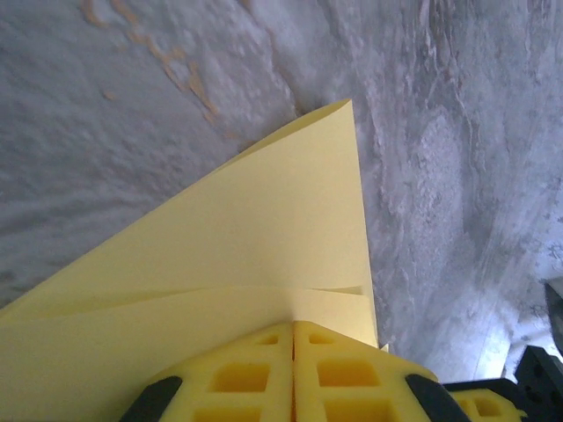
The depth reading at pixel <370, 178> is 10.7 centimeters.
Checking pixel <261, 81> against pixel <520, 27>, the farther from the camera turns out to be pixel <520, 27>.
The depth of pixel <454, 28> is 12.4 centimeters.
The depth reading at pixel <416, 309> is 17.2 centimeters.
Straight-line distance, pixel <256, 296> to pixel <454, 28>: 11.8 centimeters.
